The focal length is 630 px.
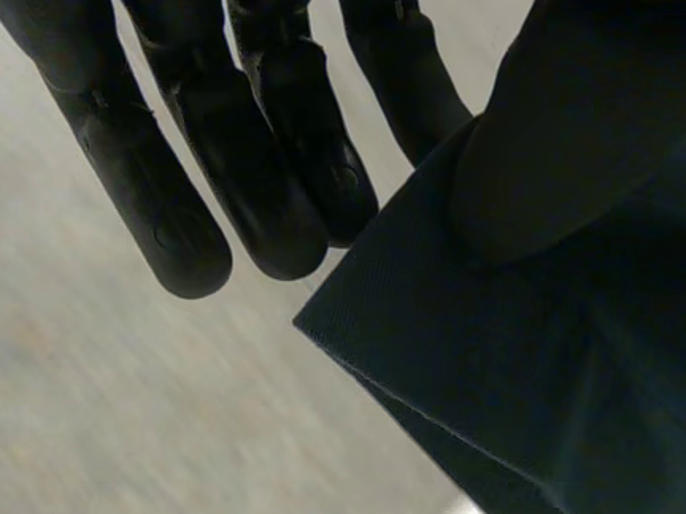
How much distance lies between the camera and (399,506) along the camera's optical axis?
635 millimetres

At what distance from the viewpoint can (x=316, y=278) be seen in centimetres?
64.6

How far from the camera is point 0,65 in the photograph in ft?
1.96

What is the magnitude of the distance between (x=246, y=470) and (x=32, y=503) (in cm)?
19.2

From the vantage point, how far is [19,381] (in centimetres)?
56.5

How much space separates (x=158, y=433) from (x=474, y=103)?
1.612 ft

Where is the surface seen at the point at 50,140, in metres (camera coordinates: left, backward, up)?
(0.278, -0.601, 0.110)

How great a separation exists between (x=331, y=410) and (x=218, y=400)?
0.11 metres

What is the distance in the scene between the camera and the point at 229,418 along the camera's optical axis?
0.60 metres

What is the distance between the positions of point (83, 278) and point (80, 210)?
0.215ft

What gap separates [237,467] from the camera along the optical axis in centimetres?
60.0

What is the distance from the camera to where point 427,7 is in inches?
28.36

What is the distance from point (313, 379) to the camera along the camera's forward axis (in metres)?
0.63

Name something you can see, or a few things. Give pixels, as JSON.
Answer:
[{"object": "stitched hem", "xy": [464, 430]}]

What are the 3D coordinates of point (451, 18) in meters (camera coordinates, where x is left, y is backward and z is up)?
(-0.126, -0.726, 0.275)
